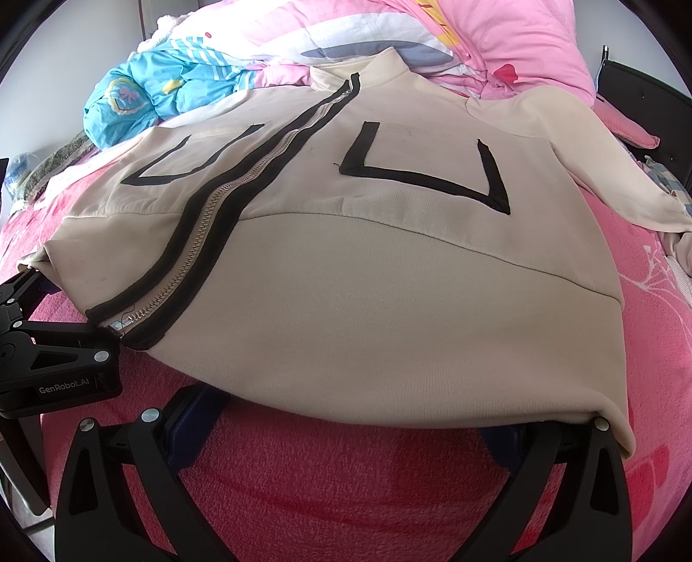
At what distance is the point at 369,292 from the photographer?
99 millimetres

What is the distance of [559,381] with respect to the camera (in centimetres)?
6.6

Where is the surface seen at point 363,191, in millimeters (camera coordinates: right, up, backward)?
(10, 49, -139)

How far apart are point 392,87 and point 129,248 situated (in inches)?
16.19

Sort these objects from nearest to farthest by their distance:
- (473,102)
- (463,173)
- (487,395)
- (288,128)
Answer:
(487,395)
(463,173)
(288,128)
(473,102)

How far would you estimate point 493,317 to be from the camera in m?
0.091

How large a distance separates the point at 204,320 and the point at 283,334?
3.3 centimetres

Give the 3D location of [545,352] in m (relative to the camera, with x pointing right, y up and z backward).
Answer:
(0.077, -0.027, -0.078)

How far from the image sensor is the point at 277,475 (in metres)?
0.071

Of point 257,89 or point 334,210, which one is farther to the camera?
point 257,89

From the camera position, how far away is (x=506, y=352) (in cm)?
8.0

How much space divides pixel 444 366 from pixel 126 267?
15.3 cm

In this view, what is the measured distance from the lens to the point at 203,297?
0.317 ft

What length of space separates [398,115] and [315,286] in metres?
0.243

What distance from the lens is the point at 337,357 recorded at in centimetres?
8.2

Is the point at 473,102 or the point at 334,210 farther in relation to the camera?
the point at 473,102

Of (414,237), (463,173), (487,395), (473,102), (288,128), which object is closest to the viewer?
(487,395)

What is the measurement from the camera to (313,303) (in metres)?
0.096

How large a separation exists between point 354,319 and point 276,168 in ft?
0.411

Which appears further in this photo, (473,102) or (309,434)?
(473,102)

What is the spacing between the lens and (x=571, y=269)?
107 millimetres

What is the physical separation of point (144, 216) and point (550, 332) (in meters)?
0.226

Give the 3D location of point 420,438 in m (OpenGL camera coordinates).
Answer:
(0.026, -0.055, -0.079)
